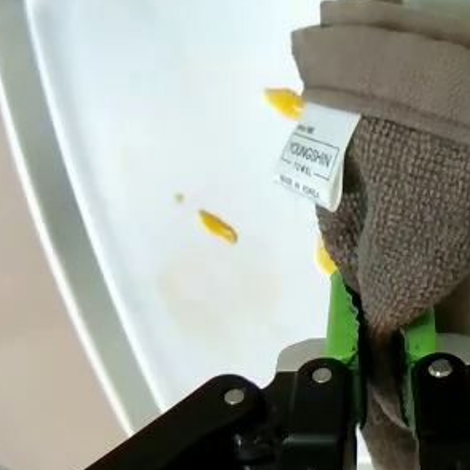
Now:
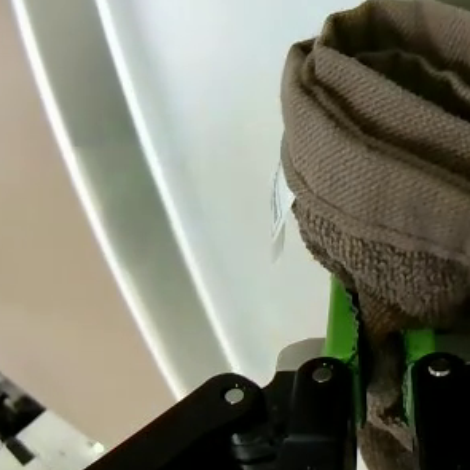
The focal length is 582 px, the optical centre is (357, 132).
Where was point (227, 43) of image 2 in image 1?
[113, 80]
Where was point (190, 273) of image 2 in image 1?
[96, 243]
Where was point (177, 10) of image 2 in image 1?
[87, 66]
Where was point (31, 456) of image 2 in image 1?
out of view
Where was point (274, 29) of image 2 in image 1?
[135, 68]
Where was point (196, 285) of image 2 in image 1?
[100, 253]
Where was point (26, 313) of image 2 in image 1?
out of view
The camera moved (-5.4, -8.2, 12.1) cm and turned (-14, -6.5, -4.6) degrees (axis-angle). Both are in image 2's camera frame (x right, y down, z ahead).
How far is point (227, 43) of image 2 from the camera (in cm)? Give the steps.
Same point in image 1: (113, 80)
Lens distortion: too large to triangulate
Estimated depth ≈ 16.6 cm
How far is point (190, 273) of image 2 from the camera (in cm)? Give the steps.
Same point in image 1: (96, 243)
Lens distortion: too large to triangulate
Estimated depth ≈ 22.0 cm
